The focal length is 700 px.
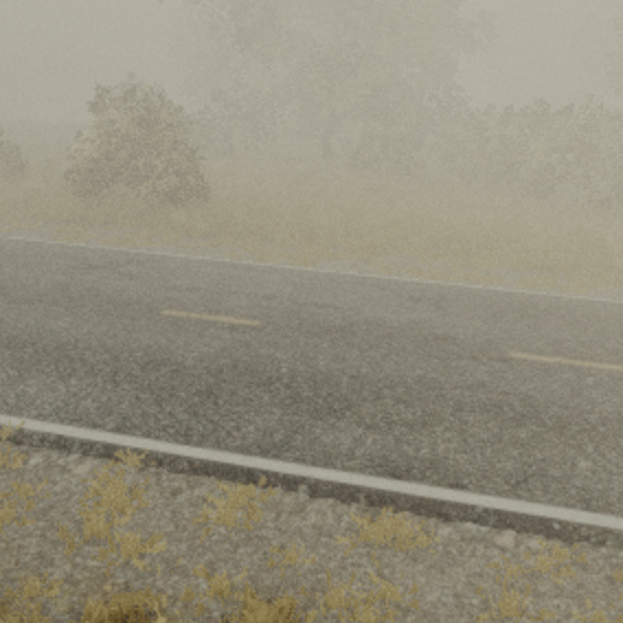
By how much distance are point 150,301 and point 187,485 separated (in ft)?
17.8

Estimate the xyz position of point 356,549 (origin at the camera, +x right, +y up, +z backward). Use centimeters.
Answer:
(47, -227, -700)

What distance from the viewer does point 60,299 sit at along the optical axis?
12892mm

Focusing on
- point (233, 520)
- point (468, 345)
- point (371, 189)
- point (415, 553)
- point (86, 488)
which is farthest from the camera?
point (371, 189)

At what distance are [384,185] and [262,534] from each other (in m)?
17.9

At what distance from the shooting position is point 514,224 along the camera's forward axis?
18.0 meters

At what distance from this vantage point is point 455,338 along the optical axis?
1115 cm

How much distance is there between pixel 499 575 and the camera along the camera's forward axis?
21.3 ft

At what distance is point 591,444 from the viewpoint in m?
8.24

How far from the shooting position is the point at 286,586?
658cm

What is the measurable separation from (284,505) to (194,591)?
138 centimetres

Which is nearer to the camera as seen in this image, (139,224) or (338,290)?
(338,290)

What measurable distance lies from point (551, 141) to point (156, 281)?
1364 cm

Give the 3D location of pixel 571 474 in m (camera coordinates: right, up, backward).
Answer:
(2.91, -1.79, -7.72)

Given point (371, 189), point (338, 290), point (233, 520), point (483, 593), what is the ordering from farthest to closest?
point (371, 189)
point (338, 290)
point (233, 520)
point (483, 593)

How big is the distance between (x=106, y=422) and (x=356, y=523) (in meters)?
3.48

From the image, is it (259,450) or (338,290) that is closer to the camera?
(259,450)

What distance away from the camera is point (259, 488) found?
7.92 meters

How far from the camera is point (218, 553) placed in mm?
7013

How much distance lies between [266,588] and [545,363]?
5.61m

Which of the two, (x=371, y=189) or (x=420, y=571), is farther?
(x=371, y=189)

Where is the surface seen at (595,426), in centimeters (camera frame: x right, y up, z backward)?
(356, -142, -858)
